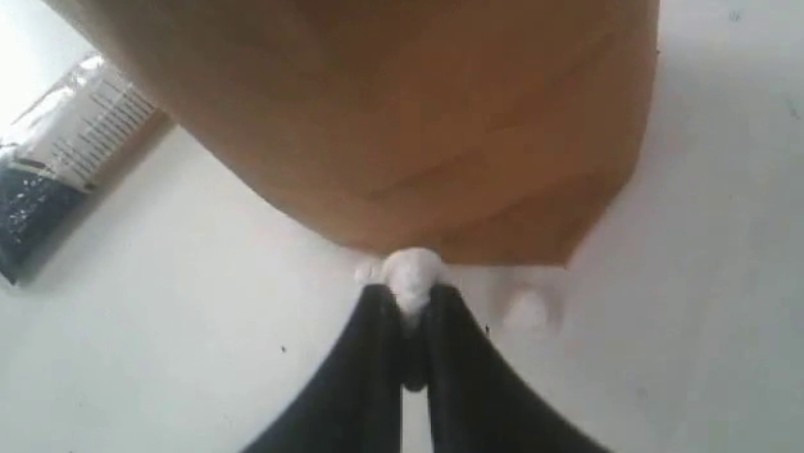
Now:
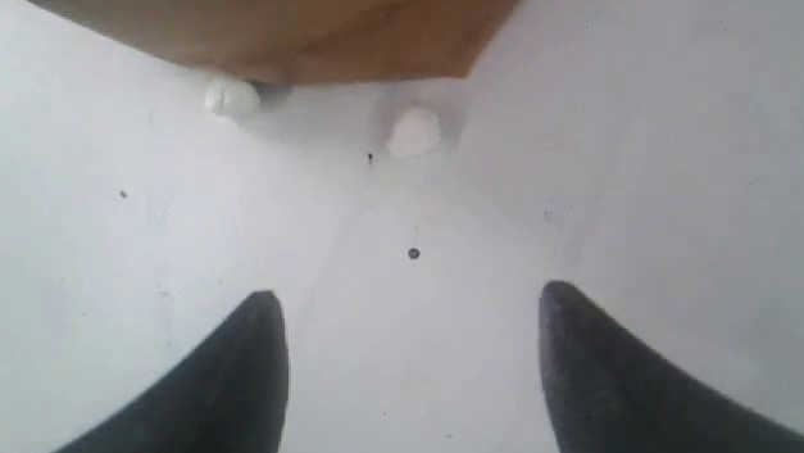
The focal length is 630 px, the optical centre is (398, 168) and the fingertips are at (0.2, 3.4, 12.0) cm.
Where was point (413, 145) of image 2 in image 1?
[525, 322]
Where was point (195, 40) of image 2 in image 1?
[365, 230]
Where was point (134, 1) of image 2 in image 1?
[343, 206]
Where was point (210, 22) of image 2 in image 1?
[387, 220]
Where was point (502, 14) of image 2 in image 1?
[594, 216]
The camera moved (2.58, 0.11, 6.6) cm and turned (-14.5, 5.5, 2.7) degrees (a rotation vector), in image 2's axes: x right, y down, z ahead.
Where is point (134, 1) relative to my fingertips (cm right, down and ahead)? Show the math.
In image 1: (343, 206)
Lens distortion: small
Without the rotation = (343, 206) rotated by (14.5, -5.5, -2.7) degrees = (278, 48)
Shift in x = 278 - 134 = 144 px
Pixels from centre = 278 - 398 = -120 px
Depth = (focal length · move right - pixels from centre · move ahead) / shift = (630 · 2.58 - (-120) · 6.6) / 144 = (1625.4 - (-792)) / 144 = 2417.4 / 144 = 16.8 cm
Right of the camera = (x - centre x) · depth / focal length = (134 - 398) · 16.8 / 630 = -7.0 cm
Down from the camera = (y - centre y) · depth / focal length = (1 - 168) · 16.8 / 630 = -4.5 cm
From the fingertips = (right, down, depth) - fingertips = (-7.0, -4.5, 16.8) - (0.2, 3.4, 12.0) = (-7.2, -7.9, 4.8) cm
Between the fingers? no
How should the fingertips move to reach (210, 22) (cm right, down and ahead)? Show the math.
In image 1: (387, 220)
Lens distortion: small
Without the rotation = (387, 220) rotated by (14.5, -5.5, -2.7) degrees = (324, 61)
Shift in x = 324 - 210 = 114 px
Pixels from centre = 324 - 398 = -74 px
Depth = (focal length · move right - pixels from centre · move ahead) / shift = (630 · 2.58 - (-74) · 6.6) / 114 = (1625.4 - (-488.4)) / 114 = 2113.8 / 114 = 18.5 cm
Right of the camera = (x - centre x) · depth / focal length = (210 - 398) · 18.5 / 630 = -5.5 cm
Down from the camera = (y - centre y) · depth / focal length = (22 - 168) · 18.5 / 630 = -4.3 cm
From the fingertips = (right, down, depth) - fingertips = (-5.5, -4.3, 18.5) - (0.2, 3.4, 12.0) = (-5.7, -7.7, 6.5) cm
Between the fingers? no
